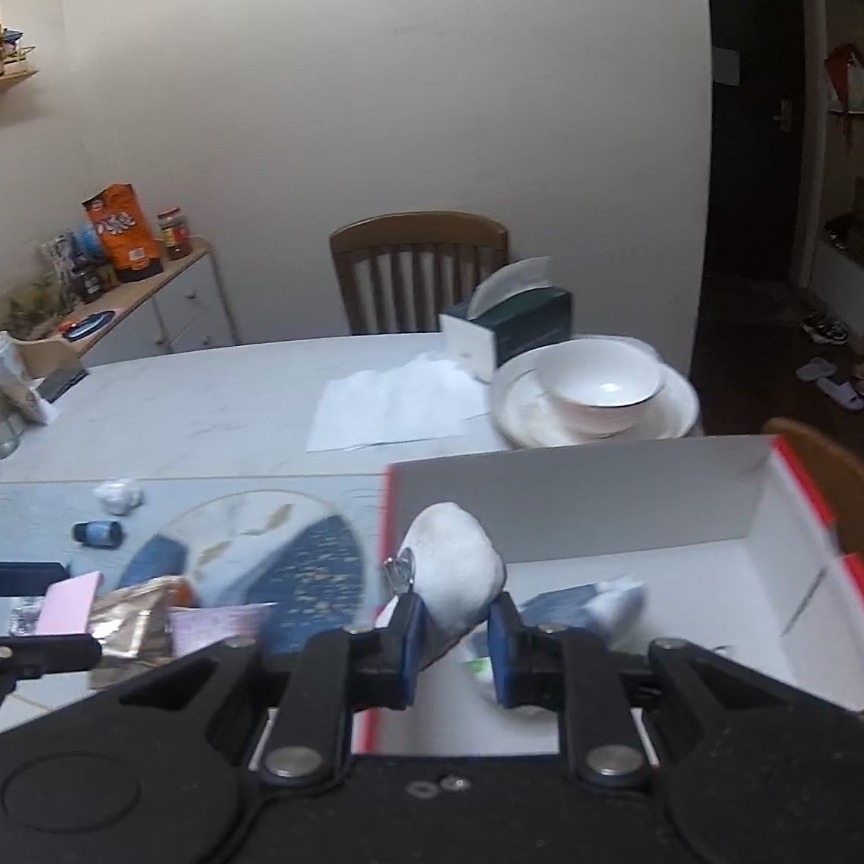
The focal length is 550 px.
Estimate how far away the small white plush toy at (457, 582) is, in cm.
15.0
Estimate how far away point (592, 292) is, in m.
1.333
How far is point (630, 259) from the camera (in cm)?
125.7
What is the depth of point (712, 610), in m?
0.369
